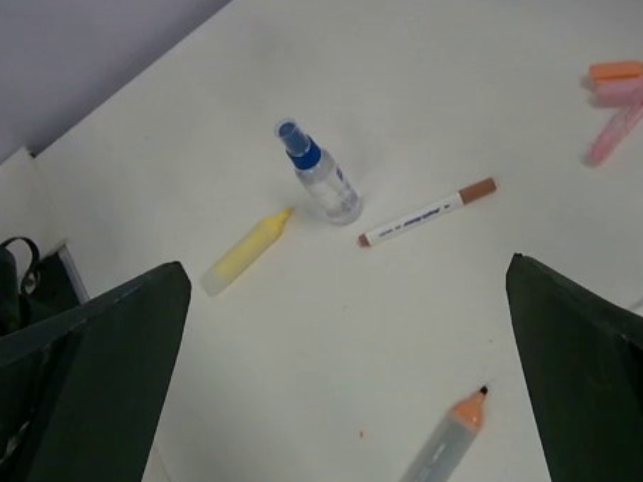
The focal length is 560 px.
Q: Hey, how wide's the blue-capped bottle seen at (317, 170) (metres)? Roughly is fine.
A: 0.03 metres
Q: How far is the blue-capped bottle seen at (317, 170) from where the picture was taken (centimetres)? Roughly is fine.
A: 42 centimetres
